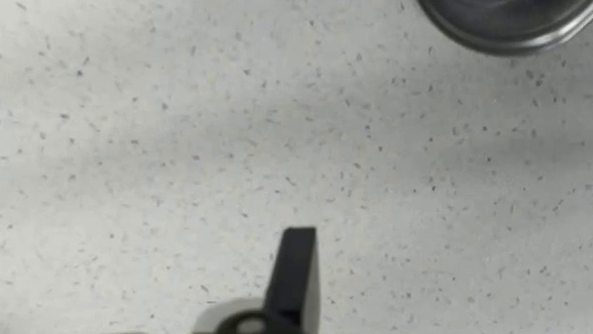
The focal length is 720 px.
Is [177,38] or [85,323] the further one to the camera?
[85,323]

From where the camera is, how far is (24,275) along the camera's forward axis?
0.338 metres

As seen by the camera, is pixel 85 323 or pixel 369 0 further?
pixel 85 323

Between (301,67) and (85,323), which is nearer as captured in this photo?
(301,67)

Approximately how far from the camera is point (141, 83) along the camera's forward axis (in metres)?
0.291

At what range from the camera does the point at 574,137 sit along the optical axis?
0.301 meters

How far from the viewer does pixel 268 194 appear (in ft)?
1.038

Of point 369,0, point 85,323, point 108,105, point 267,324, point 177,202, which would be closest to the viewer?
point 267,324

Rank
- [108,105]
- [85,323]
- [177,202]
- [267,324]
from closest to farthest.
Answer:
[267,324], [108,105], [177,202], [85,323]

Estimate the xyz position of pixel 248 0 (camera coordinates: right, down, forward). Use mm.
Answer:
(-17, -62, 273)

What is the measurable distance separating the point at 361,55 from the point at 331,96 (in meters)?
0.021

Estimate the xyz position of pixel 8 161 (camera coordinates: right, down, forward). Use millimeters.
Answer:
(-116, -2, 309)

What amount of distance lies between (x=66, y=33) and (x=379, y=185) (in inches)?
5.43

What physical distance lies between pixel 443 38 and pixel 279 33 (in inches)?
2.52

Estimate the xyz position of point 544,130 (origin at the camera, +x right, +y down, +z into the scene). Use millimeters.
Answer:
(106, -16, 300)

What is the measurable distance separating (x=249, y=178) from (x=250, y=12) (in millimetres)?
73

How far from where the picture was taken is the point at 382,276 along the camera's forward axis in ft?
1.115

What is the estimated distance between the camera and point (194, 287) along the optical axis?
0.343 meters

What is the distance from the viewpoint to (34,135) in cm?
30.2

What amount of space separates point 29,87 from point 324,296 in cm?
15.8

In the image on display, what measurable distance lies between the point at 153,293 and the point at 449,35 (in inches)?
8.74

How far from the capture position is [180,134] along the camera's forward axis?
0.302m

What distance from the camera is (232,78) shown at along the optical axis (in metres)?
0.289
